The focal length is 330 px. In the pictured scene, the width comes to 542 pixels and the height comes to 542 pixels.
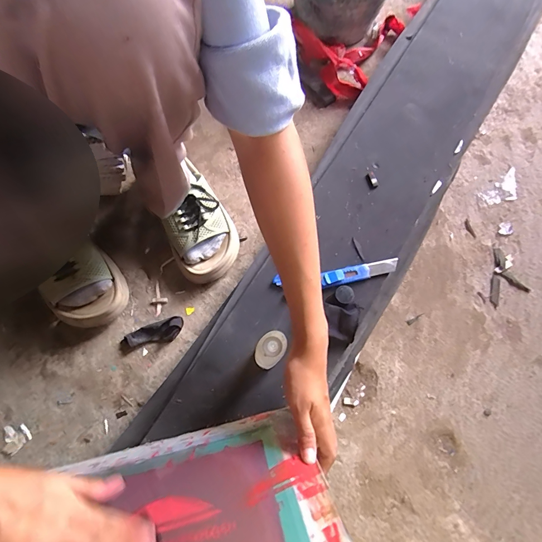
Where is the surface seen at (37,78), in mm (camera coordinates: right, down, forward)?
(-140, -115, 197)

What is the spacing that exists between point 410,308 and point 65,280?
0.511 meters

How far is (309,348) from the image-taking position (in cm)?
32.3

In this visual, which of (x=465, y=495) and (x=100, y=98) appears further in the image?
(x=465, y=495)

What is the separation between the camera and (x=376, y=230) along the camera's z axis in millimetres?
490

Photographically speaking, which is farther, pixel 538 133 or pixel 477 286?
pixel 538 133

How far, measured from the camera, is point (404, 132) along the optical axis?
544 mm

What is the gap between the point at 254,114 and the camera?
0.851 feet

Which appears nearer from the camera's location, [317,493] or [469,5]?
[317,493]

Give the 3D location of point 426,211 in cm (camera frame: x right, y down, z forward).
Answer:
(24.1, -9.2, 51.2)

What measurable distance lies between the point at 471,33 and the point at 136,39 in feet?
2.241

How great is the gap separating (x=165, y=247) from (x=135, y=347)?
0.536 feet

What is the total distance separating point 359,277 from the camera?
0.461m

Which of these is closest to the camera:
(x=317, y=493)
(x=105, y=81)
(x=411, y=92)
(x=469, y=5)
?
(x=105, y=81)

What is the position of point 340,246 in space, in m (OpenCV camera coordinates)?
(0.102, -0.036, 0.483)

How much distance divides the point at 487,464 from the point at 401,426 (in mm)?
125

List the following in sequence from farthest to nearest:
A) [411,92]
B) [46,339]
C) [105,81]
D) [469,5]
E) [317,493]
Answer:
[469,5], [411,92], [46,339], [317,493], [105,81]

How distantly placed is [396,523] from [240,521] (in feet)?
0.907

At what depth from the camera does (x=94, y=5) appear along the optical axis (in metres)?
0.161

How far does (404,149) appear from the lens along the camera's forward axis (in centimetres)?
53.7

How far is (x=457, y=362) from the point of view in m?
0.496

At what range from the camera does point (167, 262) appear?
53.5cm

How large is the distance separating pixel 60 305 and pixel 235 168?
0.355m
